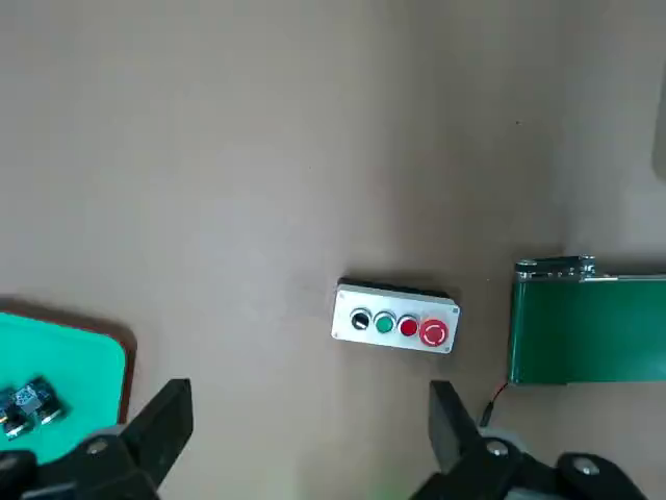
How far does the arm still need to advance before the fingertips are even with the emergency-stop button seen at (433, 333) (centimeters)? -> Still 37.7 cm.
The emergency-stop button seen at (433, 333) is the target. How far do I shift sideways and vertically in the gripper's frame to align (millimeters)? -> Shift 134 mm to the right and 102 mm down.
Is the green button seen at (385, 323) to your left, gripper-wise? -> No
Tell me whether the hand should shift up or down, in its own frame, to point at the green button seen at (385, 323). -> In the tool frame, the vertical direction toward the green button seen at (385, 323) is down.
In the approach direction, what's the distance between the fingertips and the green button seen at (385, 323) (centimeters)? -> 38.6 cm or so.
